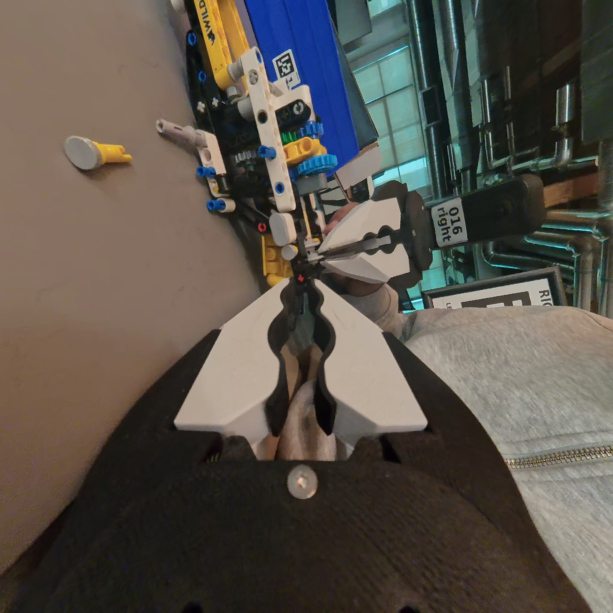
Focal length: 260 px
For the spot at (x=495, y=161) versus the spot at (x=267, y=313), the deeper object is the spot at (x=495, y=161).
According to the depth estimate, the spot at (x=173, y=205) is 11 cm from the camera.
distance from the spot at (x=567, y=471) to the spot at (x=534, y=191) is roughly 19 cm
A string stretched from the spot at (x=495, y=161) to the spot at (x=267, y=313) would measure 486 cm.
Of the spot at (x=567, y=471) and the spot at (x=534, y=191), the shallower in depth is the spot at (x=567, y=471).
